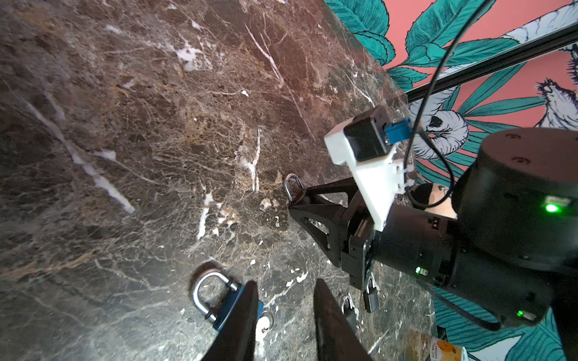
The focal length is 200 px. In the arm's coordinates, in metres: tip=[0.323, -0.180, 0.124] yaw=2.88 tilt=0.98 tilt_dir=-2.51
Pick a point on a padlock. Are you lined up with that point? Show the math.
Padlock: pixel (217, 319)
Spot straight below the gripper: (191, 262)
Offset right in the picture ≈ 0.024 m
Offset up in the picture ≈ -0.044 m
Picture right, in the arm's axes = (cos(yaw), sin(yaw)) = (cos(2.88), sin(2.88)) = (-0.966, 0.259)
Picture up, in the arm's axes = (-sin(yaw), cos(yaw)) = (-0.259, -0.966)
Move = offset right × picture right + offset up × picture up = 0.024 × (-0.966, 0.259) + (-0.044) × (-0.259, -0.966) = (-0.012, 0.049) m
Goal = tip + move = (0.323, -0.180) + (-0.012, 0.049) = (0.311, -0.131) m
Length of the move = √((-0.012)² + 0.049²) = 0.050 m
Lined up (within 0.02 m)? 0.050 ≥ 0.02, so no
